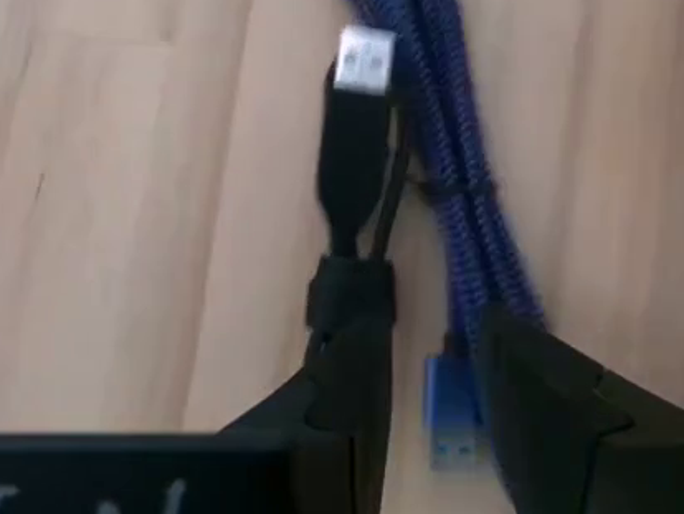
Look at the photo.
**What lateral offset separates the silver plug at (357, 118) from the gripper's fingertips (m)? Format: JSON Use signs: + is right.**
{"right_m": -0.018}

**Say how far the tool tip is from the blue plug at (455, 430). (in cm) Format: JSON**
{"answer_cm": 3.3}

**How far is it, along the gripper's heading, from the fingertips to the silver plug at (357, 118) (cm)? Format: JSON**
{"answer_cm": 2.9}

